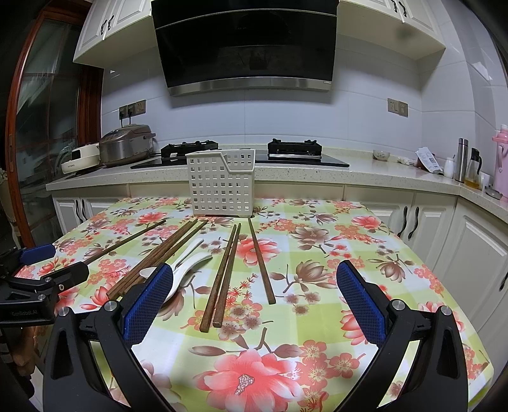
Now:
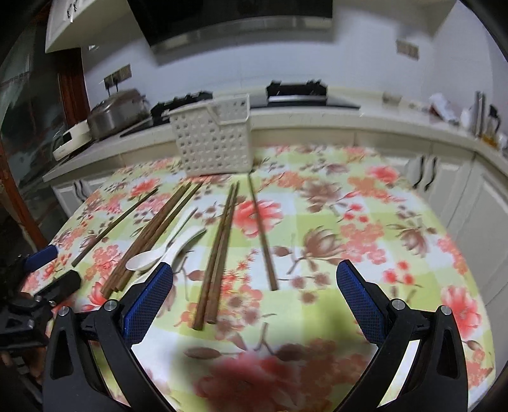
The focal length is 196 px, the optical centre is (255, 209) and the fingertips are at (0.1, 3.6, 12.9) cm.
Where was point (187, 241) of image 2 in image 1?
[194, 264]
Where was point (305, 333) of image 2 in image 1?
[299, 336]
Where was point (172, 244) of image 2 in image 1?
[181, 265]
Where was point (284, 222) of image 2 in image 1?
[279, 256]
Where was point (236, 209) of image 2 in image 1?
[239, 244]
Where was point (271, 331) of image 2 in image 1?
[270, 334]
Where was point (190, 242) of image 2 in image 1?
[197, 265]
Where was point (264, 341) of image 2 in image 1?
[264, 342]
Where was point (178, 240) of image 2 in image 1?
[186, 262]
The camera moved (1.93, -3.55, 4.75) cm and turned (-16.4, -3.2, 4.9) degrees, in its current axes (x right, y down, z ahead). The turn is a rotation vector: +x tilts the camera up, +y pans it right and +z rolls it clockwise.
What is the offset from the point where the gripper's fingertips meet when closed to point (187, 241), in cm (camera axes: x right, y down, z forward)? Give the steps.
Match in image 1: (194, 264)
Lens distortion: small
With the camera's turn undone = (194, 264) rotated by (16.4, 3.2, -4.9) degrees = (210, 210)
Parallax in y = 210 - 241 = -31 px
Pixels from centre = 210 - 209 = 1 px
Depth = (focal length * move down - pixels from centre * move ahead) / parallax = (196 * (-3.55) - 1 * 4.75) / (-31) = (-695.8 - 4.75) / (-31) = -700.55 / (-31) = 22.6 cm
Right of the camera ~ -8.3 cm
Down from the camera ~ 3.9 cm
From the fingertips = (right, down, depth) - fingertips = (-8.3, 3.9, 22.6) - (0.1, 3.6, 12.9) = (-8.4, 0.3, 9.7) cm
Would closing now pinch that exact spot? no
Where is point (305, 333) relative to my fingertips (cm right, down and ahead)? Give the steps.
Match in image 1: (299, 336)
Lens distortion: noticeable, but triangulation still works here
With the camera's turn undone = (299, 336) rotated by (16.4, 3.2, -4.9) degrees = (312, 264)
Parallax in y = 264 - 333 = -69 px
Pixels from centre = 264 - 209 = 55 px
Depth = (focal length * move down - pixels from centre * move ahead) / parallax = (196 * (-3.55) - 55 * 4.75) / (-69) = (-695.8 - 261.25) / (-69) = -957.05 / (-69) = 13.9 cm
Right of the camera ~ 4.3 cm
Down from the camera ~ 10.5 cm
From the fingertips = (right, down, depth) - fingertips = (4.3, 10.5, 13.9) - (0.1, 3.6, 12.9) = (4.2, 6.9, 1.0) cm
Would closing now pinch that exact spot? no
